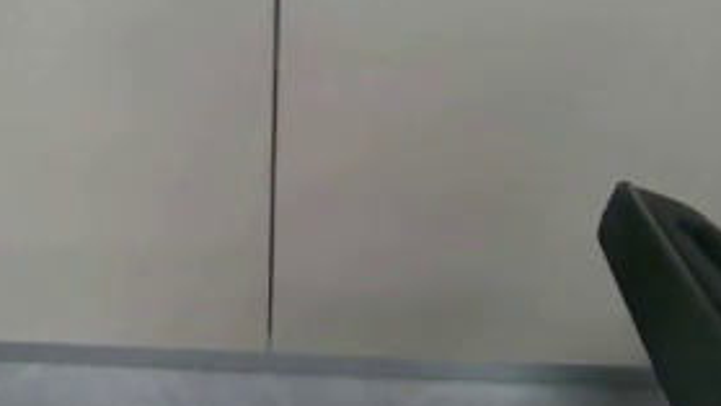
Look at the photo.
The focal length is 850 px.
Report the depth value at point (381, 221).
roughly 594 millimetres
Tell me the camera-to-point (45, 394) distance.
roughly 755 millimetres
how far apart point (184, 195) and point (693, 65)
roughly 317 millimetres
